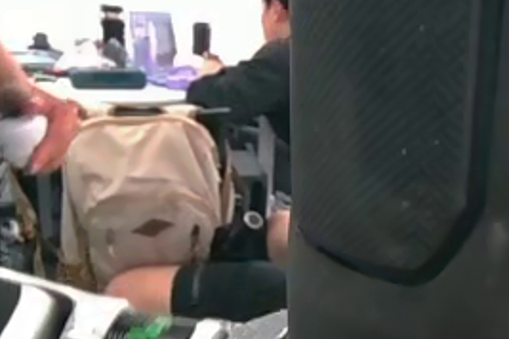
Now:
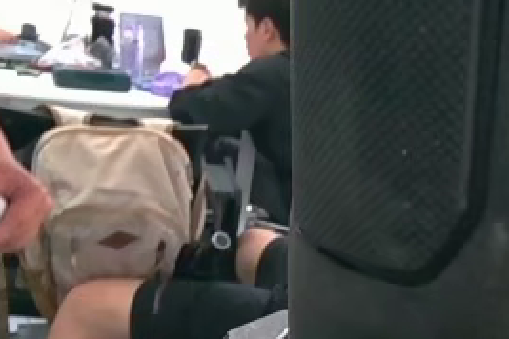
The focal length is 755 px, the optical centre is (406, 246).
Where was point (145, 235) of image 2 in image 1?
[178, 220]
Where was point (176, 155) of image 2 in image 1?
[201, 139]
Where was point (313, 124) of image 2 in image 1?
on the gripper
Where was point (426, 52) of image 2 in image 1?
on the gripper
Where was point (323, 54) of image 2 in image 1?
on the gripper
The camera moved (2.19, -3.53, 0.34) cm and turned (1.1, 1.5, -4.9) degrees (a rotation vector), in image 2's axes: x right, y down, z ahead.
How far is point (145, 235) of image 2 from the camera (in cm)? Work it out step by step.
Same point in image 1: (178, 220)
Lens distortion: small
With the camera's turn undone = (178, 220) rotated by (-1.1, -1.5, 4.9) degrees = (159, 214)
Shift in y = 214 - 235 = -21 px
Pixels from centre = 214 - 246 = -32 px
Depth = (focal length * move down - pixels from centre * move ahead) / shift = (755 * (-3.53) - (-32) * 0.34) / (-21) = (-2665.15 - (-10.88)) / (-21) = -2654.27 / (-21) = 126.4 cm
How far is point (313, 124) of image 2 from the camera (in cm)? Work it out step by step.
Same point in image 1: it moves with the camera, so can't triangulate
Estimated depth: about 6.6 cm
